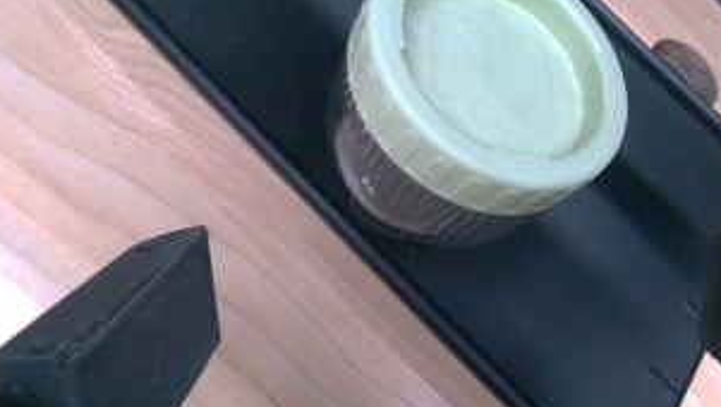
From the camera's viewpoint, is the black metal rack at column 264, row 51 closer in than the pale green lid at column 489, row 80? Return a boolean. Answer: False
Is the spot at column 305, row 355 in front of the spot at column 657, row 295, as seen from the camera? Return a boolean. Answer: True
depth from camera for the spot at column 583, row 379 Answer: 18.7 centimetres
